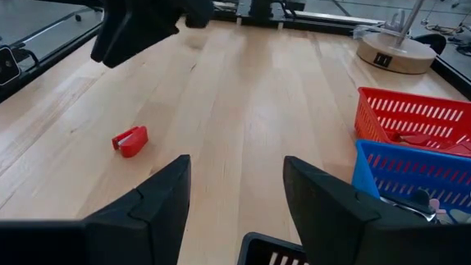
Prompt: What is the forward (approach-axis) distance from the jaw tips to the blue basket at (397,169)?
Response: Roughly 12.9 centimetres ahead of the tips.

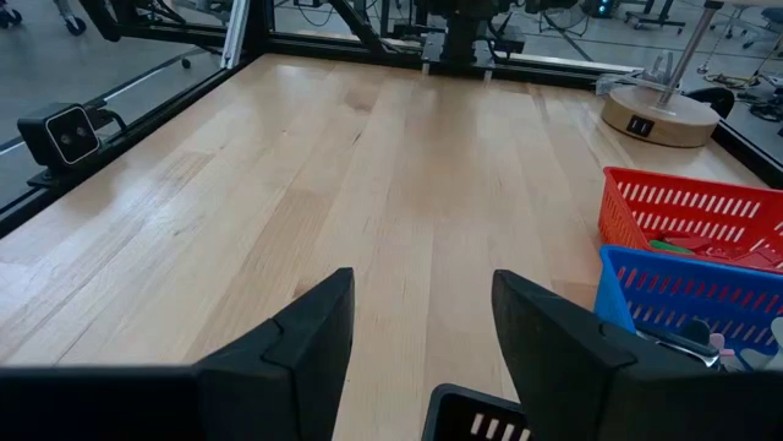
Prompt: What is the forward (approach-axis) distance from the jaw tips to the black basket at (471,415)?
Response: Roughly 3.4 centimetres ahead of the tips.

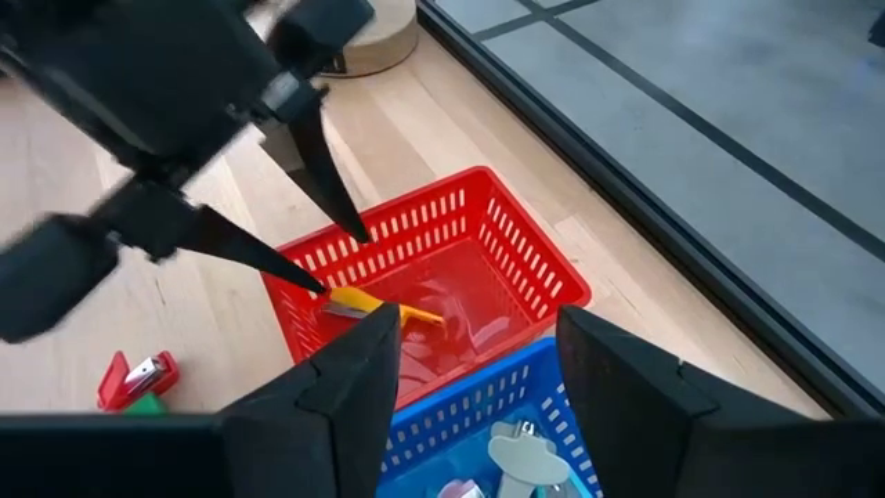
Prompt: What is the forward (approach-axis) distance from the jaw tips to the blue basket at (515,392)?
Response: Roughly 10.7 centimetres ahead of the tips.

